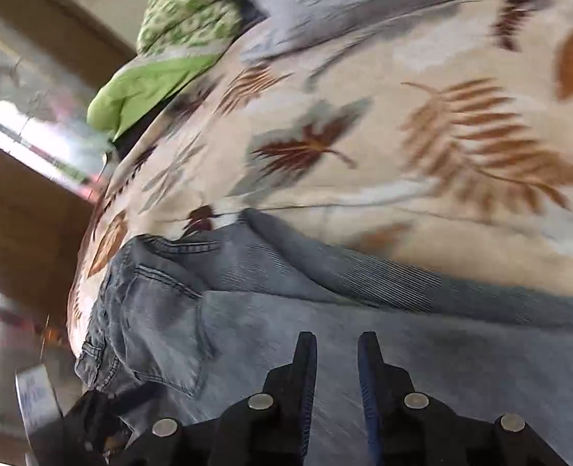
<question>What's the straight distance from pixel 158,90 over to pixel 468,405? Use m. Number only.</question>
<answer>0.693</answer>
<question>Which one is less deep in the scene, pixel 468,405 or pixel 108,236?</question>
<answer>pixel 468,405</answer>
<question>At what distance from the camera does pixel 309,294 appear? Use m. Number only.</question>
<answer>0.187</answer>
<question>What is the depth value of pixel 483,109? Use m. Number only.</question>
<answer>0.196</answer>
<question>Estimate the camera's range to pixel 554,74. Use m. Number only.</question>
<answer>0.165</answer>
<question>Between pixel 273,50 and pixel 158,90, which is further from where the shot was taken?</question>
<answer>pixel 158,90</answer>
